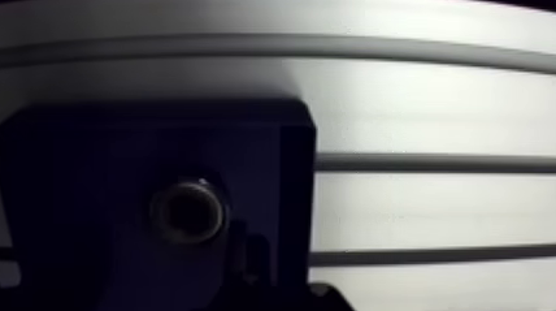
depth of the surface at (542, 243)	9.3 in
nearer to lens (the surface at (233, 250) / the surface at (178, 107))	The surface at (233, 250)
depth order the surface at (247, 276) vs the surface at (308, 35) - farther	The surface at (308, 35)
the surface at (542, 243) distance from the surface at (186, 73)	7.9 in
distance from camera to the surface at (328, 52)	8.0 in
